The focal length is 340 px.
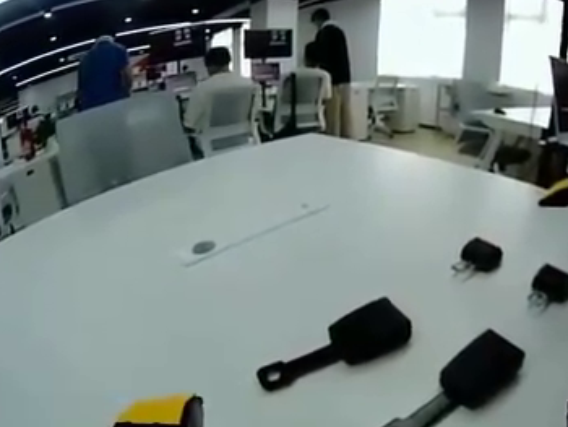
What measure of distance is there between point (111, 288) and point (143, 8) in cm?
639.0

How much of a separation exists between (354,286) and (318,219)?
0.198 m

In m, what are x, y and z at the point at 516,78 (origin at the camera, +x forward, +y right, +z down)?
(3.146, 2.620, -1.690)

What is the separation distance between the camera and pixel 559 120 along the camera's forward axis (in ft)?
2.097

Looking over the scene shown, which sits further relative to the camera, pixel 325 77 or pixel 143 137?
pixel 325 77

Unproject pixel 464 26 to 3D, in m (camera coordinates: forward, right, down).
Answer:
(3.543, 2.159, -2.520)

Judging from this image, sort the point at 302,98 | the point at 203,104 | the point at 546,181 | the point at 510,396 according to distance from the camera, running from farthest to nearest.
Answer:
the point at 302,98, the point at 203,104, the point at 546,181, the point at 510,396

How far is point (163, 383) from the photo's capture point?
1.001 ft

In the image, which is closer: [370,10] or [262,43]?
[262,43]

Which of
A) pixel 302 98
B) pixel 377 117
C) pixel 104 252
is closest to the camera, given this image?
pixel 104 252

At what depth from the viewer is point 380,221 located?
56.1cm

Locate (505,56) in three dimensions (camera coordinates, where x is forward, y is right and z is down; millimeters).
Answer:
(3206, 2522, -2009)

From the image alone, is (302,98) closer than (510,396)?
No

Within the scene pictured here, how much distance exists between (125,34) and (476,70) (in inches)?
236.40

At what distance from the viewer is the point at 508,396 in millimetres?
222

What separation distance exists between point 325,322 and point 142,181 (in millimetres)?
787

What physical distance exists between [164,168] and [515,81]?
12.958 ft

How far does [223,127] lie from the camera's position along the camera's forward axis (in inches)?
102.40

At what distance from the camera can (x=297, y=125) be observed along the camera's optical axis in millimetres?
2890

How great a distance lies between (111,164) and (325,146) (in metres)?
0.688

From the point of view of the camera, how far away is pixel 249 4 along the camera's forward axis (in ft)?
18.663

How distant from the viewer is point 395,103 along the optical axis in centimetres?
410.1

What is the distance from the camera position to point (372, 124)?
4.059 meters
